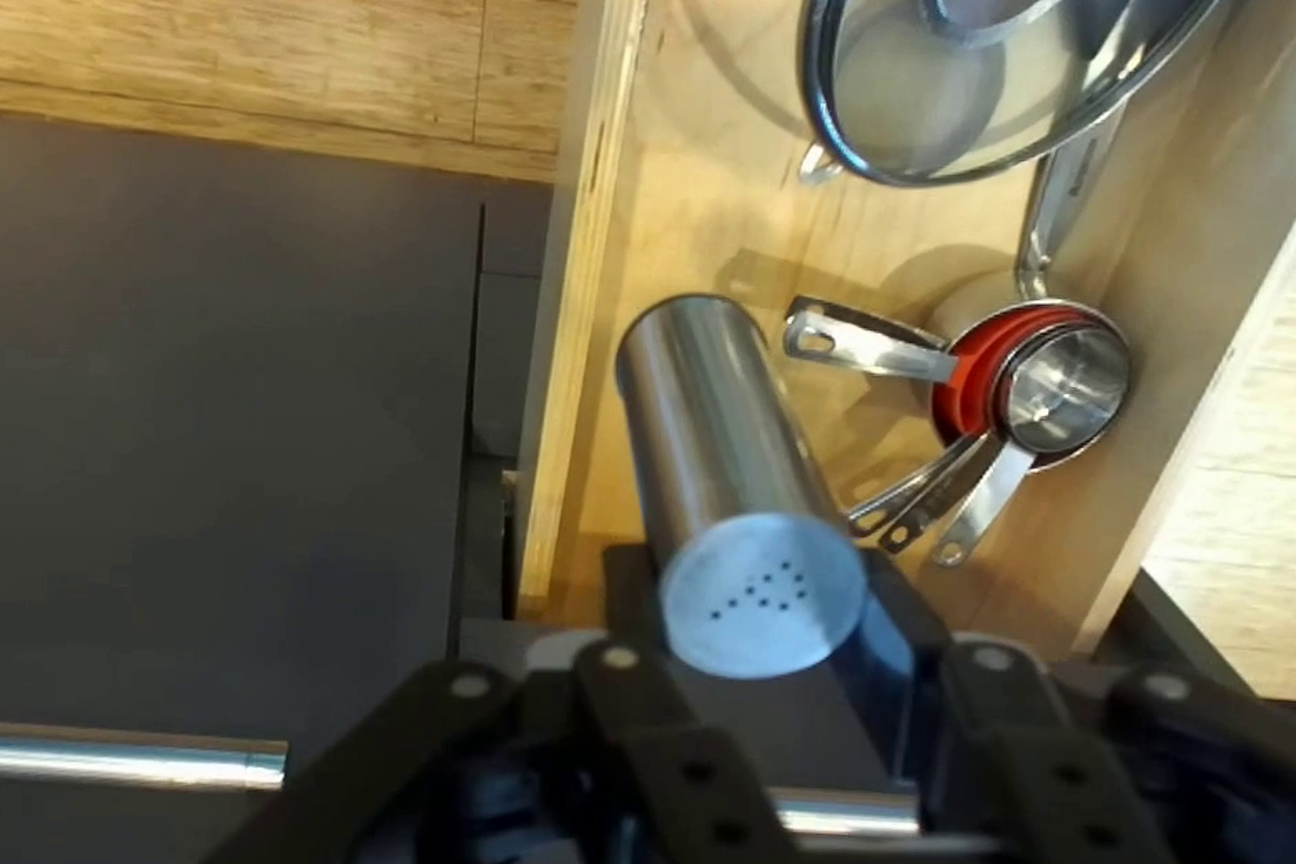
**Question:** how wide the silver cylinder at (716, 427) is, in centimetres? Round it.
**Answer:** 3

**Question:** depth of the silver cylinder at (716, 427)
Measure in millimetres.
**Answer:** 171

